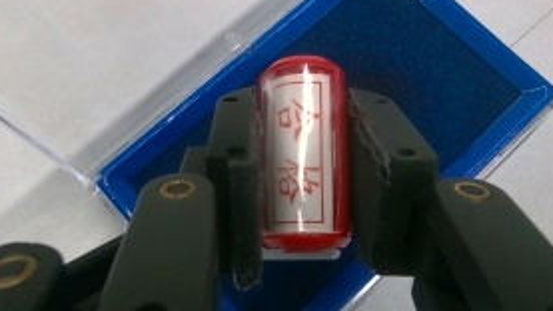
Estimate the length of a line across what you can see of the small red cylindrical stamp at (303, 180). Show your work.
Actual size ≈ 4.7 cm
Opposite edges: (301, 56), (305, 249)
Apparent size = √((305 − 301)² + (249 − 56)²) = 193 px
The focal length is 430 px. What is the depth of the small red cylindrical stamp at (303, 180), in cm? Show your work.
Distance = focal length × actual size ÷ apparent size = 430 × 4.7 ÷ 193 = 10.5 cm
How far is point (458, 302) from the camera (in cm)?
7.5
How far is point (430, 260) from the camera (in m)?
0.080
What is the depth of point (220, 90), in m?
0.144
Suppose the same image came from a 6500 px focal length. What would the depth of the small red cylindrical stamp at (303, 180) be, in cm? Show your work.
Distance = focal length × actual size ÷ apparent size = 6500 × 4.7 ÷ 193 = 158.3 cm
